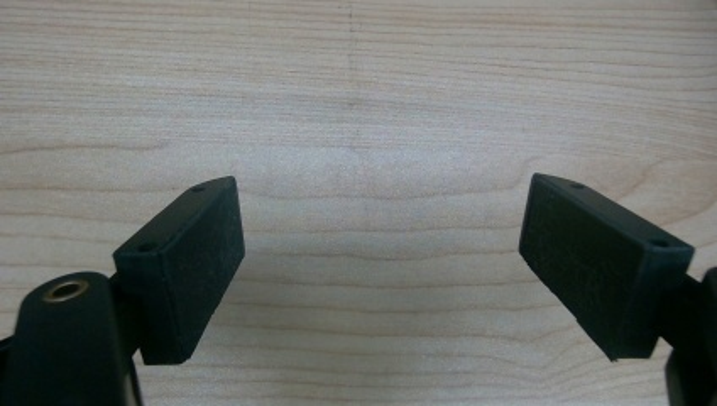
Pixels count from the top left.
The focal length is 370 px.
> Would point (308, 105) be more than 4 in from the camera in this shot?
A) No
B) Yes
B)
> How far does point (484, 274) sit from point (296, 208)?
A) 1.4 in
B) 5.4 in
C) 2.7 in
C)
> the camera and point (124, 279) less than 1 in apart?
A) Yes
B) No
B)
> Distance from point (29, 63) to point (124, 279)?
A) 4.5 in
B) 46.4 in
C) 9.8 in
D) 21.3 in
A)
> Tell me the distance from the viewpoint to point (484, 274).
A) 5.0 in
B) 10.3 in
A)
